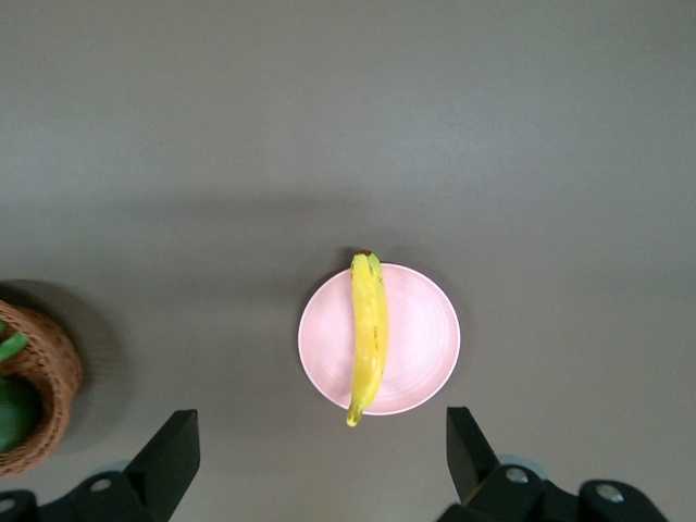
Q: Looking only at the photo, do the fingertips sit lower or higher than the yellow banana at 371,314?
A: Lower
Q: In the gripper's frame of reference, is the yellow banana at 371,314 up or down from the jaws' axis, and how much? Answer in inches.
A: Down: 1.4 in
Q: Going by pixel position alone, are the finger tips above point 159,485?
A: Yes
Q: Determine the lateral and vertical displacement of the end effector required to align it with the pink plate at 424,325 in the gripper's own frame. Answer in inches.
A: Right: 4.1 in, down: 2.3 in
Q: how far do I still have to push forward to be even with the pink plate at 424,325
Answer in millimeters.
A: 351 mm
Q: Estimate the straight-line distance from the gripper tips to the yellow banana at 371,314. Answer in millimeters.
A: 319 mm
